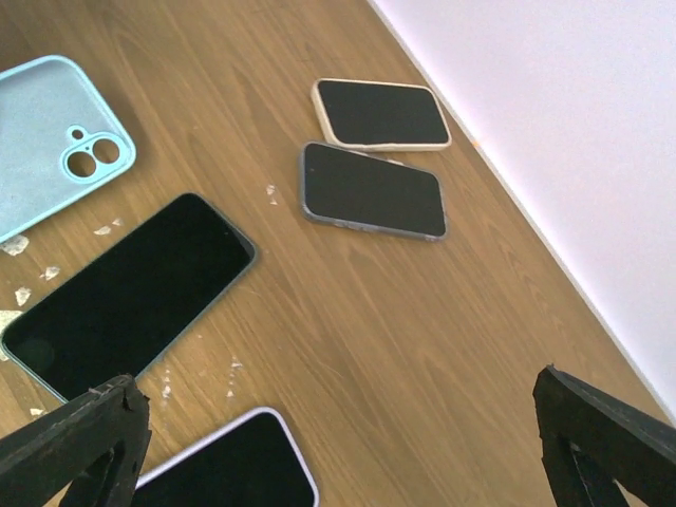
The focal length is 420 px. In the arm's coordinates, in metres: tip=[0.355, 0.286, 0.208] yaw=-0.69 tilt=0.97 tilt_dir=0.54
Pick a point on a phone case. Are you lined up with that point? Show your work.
Phone case: at (324, 121)
Where the gripper would land if lowered vertically: (204, 425)
Error right in the picture ≈ 0.072 m
Error up in the picture ≈ 0.255 m
Picture right, in the arm's axes = (cos(yaw), sin(yaw)) = (cos(-0.69), sin(-0.69)) = (0.771, -0.637)
Picture up, in the arm's axes = (-sin(yaw), cos(yaw)) = (0.637, 0.771)
Move = error right × picture right + error up × picture up = 0.072 × (0.771, -0.637) + 0.255 × (0.637, 0.771) = (0.218, 0.151) m
Target = tip + move = (0.355, 0.286) + (0.218, 0.151) = (0.573, 0.437) m
Distance to move = √(0.218² + 0.151²) = 0.265 m
Lined up (within 0.02 m)? 0.265 ≥ 0.02, so no
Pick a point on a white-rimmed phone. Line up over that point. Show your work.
White-rimmed phone: at (249, 464)
Where the gripper would land if lowered vertically: (204, 425)
Error right in the picture ≈ 0.027 m
Error up in the picture ≈ -0.022 m
Picture right, in the arm's axes = (cos(yaw), sin(yaw)) = (cos(-0.69), sin(-0.69)) = (0.771, -0.637)
Picture up, in the arm's axes = (-sin(yaw), cos(yaw)) = (0.637, 0.771)
Move = error right × picture right + error up × picture up = 0.027 × (0.771, -0.637) + (-0.022) × (0.637, 0.771) = (0.007, -0.034) m
Target = tip + move = (0.355, 0.286) + (0.007, -0.034) = (0.362, 0.252) m
Distance to move = √(0.007² + (-0.034)²) = 0.035 m
Lined up to begin with (within 0.02 m)? 0.035 ≥ 0.02, so no
